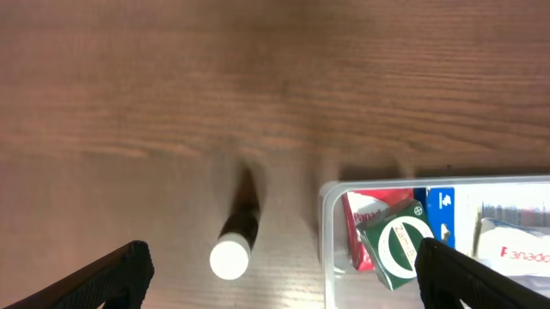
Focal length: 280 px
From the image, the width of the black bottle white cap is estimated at 2.9 centimetres.
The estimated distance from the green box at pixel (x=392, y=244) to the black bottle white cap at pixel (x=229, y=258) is 15.0 centimetres.
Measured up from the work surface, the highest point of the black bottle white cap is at 11.3 centimetres.
